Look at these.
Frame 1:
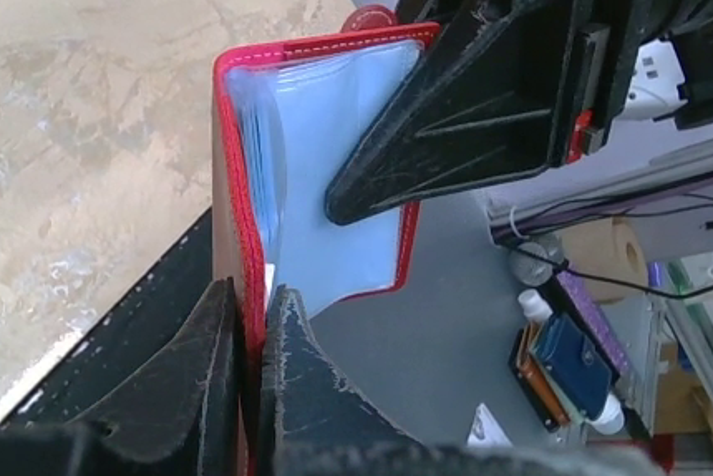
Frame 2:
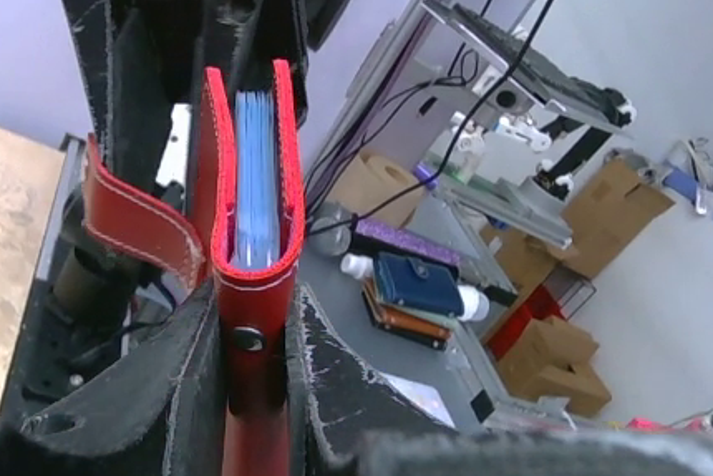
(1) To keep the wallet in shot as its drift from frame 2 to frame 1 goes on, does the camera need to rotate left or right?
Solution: Right
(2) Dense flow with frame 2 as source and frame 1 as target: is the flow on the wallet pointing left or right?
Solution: Right
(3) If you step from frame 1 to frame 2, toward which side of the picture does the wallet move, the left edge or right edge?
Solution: Left edge
